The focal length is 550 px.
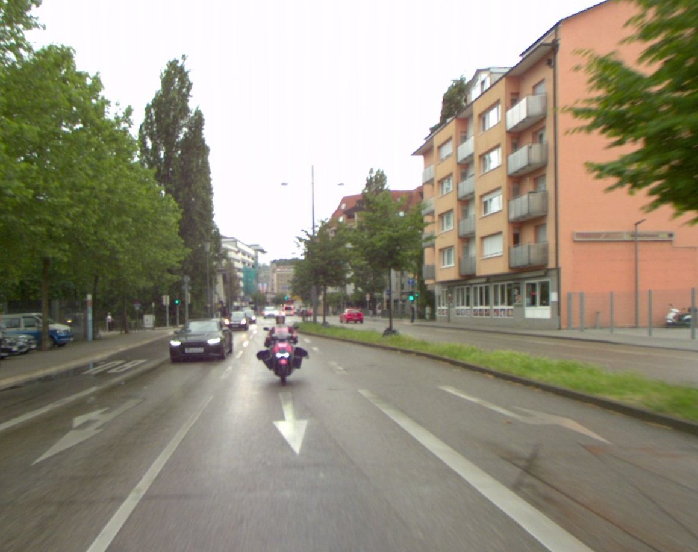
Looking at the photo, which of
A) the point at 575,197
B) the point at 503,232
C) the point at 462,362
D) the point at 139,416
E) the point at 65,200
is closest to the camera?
the point at 139,416

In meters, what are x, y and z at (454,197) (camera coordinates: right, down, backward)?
(7.75, -5.97, -45.71)

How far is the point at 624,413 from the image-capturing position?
816 cm

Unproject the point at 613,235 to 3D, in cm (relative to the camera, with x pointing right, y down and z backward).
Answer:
(1449, -209, -3441)

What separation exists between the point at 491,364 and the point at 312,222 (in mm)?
27280

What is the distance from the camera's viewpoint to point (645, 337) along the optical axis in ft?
87.9

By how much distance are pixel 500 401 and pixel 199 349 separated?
37.0ft

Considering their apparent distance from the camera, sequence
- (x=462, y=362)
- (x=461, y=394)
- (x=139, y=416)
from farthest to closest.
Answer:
(x=462, y=362) → (x=461, y=394) → (x=139, y=416)

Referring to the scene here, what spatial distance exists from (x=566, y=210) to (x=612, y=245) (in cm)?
342

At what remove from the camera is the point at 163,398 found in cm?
1116

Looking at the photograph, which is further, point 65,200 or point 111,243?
point 111,243

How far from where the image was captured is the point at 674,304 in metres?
35.3

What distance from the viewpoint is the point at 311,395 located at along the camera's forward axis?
10852mm

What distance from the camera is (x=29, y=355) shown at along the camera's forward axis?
22.6 meters

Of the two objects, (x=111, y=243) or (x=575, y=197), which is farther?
(x=575, y=197)

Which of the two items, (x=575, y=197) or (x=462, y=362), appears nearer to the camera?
(x=462, y=362)

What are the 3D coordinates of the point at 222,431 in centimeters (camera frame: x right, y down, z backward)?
(-188, 226, -762)

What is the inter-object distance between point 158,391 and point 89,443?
5.28 meters

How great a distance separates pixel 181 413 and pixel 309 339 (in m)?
18.6

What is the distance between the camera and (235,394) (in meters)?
11.3

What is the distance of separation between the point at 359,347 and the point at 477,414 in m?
13.9

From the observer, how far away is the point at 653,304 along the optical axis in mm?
34934

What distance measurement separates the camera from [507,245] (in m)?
37.6
